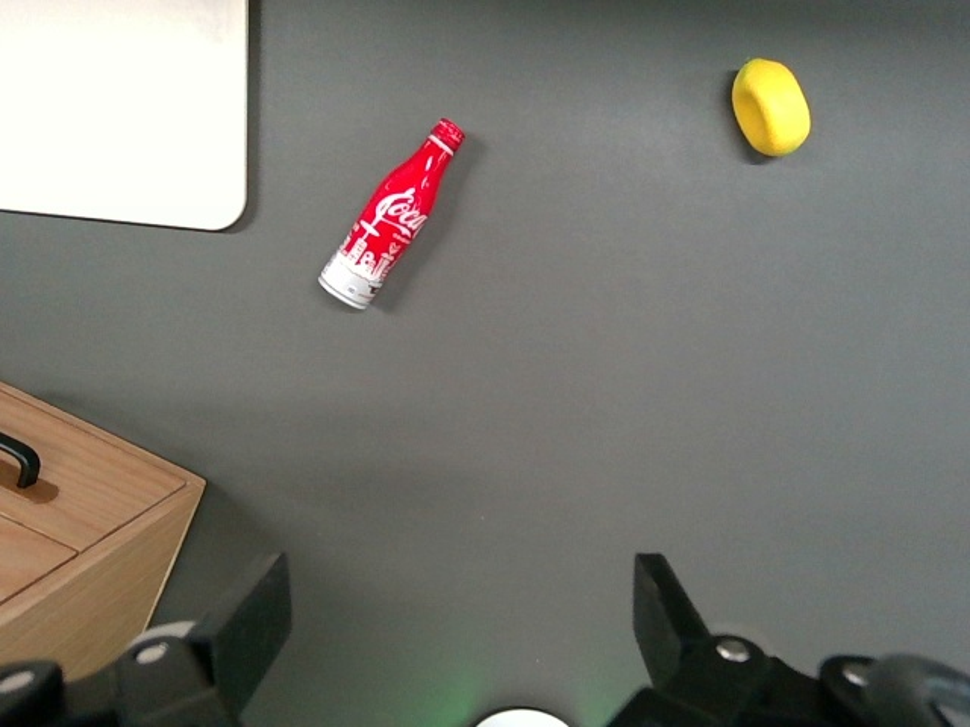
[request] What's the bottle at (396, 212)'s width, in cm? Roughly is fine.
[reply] Looks like 5 centimetres.
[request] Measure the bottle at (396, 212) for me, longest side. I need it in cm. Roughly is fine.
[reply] Somewhere around 19 centimetres.
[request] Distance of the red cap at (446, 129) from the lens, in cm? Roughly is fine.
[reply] Its depth is about 51 centimetres.
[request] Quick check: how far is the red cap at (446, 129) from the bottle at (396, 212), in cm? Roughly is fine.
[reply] approx 9 centimetres
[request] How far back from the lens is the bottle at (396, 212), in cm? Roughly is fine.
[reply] The camera is 51 centimetres from the bottle at (396, 212).
